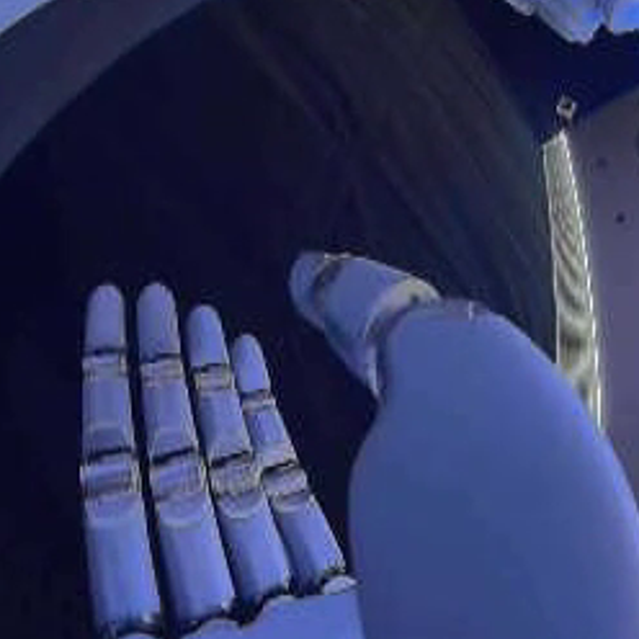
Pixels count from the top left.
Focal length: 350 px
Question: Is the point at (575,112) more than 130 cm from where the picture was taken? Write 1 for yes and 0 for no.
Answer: 1

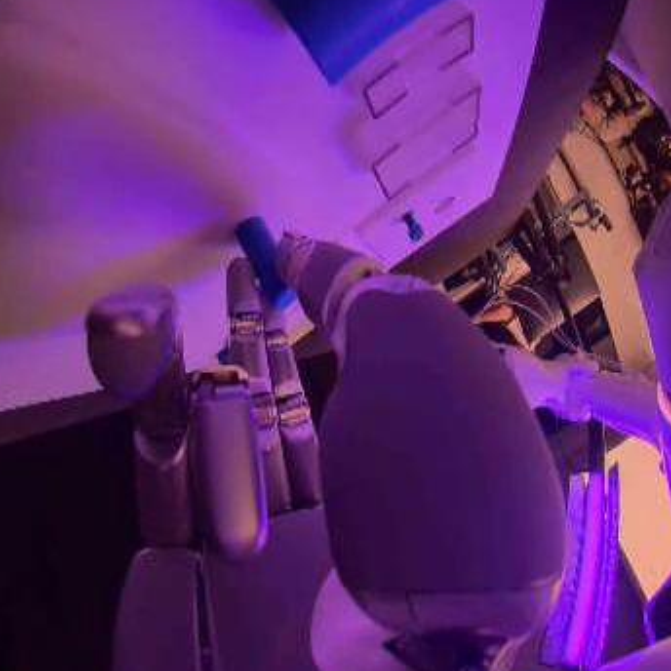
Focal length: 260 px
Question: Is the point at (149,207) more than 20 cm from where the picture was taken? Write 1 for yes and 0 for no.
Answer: 0

